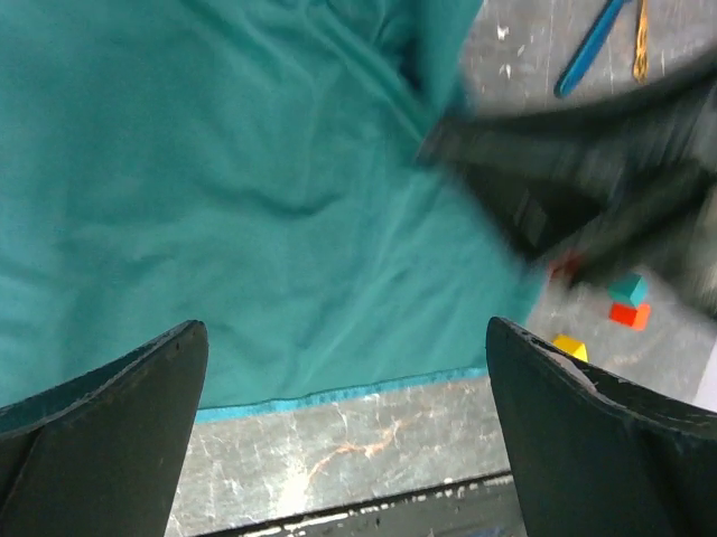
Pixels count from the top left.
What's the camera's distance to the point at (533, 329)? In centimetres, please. 43.4 centimetres
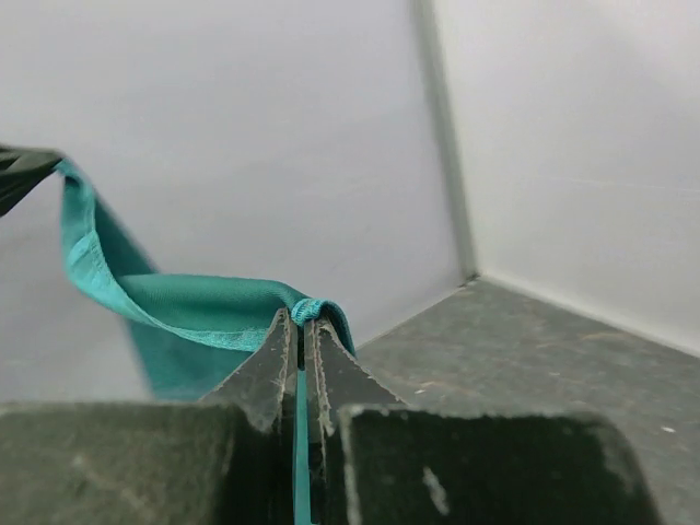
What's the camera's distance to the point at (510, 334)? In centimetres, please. 85.2 centimetres
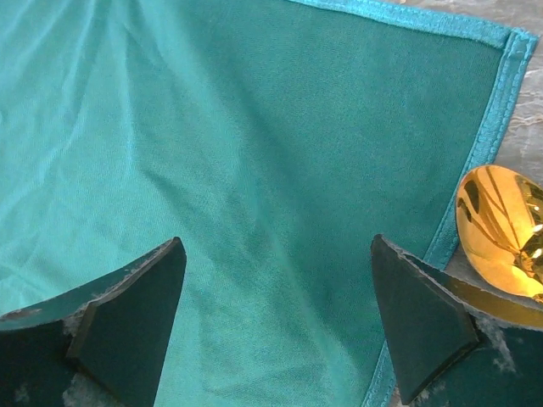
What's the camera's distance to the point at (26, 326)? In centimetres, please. 6.3 centimetres
